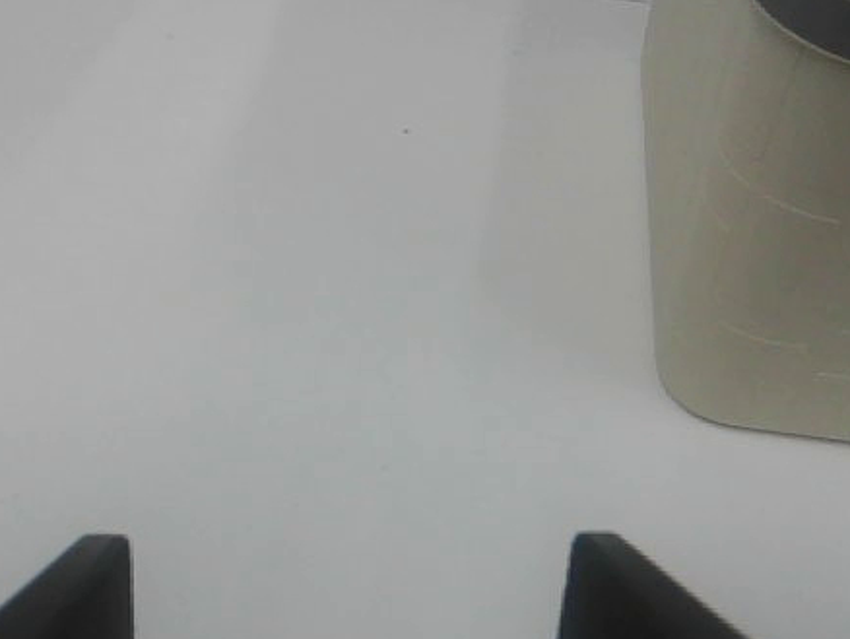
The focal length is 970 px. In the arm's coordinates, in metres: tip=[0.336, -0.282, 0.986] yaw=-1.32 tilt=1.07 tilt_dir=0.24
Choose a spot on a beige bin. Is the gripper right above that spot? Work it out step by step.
Beige bin: pixel (812, 210)
Where the gripper would land: below the picture
Offset right in the picture ≈ 0.167 m
Offset up in the picture ≈ 0.198 m
Picture right, in the arm's axes = (cos(yaw), sin(yaw)) = (cos(-1.32), sin(-1.32)) = (0.248, -0.969)
Picture up, in the arm's axes = (-sin(yaw), cos(yaw)) = (0.969, 0.248)
Move = offset right × picture right + offset up × picture up = 0.167 × (0.248, -0.969) + 0.198 × (0.969, 0.248) = (0.233, -0.113) m
New position = tip + move = (0.336, -0.282) + (0.233, -0.113) = (0.569, -0.395) m
Distance to move = √(0.233² + (-0.113)²) = 0.259 m
Lined up (within 0.02 m)? 0.259 ≥ 0.02, so no
